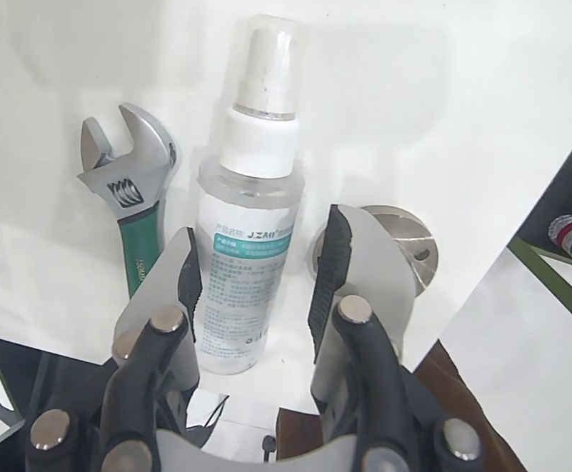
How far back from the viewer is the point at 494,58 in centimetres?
11.9

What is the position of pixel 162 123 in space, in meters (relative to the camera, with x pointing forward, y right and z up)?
(0.137, -0.051, 0.046)

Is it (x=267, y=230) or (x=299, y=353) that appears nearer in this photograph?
(x=267, y=230)

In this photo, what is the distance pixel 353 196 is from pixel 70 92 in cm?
12.5

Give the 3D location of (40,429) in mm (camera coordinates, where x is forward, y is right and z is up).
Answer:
(64, -49, -39)

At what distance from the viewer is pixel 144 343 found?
0.261 feet

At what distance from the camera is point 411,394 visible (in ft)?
0.259

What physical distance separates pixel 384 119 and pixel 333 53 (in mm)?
31

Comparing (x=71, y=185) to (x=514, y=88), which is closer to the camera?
(x=514, y=88)

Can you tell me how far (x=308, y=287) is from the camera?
0.175 meters

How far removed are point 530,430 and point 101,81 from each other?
1.620m

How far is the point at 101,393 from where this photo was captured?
0.074 meters

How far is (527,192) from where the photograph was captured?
0.469 ft

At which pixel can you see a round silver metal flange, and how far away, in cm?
[415,247], 15.5 cm

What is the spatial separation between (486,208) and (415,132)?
4.7cm

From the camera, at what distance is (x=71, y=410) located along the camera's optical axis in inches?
2.68

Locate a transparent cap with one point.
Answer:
[271, 71]

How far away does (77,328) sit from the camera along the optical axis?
0.200m

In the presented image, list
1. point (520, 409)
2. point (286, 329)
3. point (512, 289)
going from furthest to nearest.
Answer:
point (520, 409)
point (512, 289)
point (286, 329)
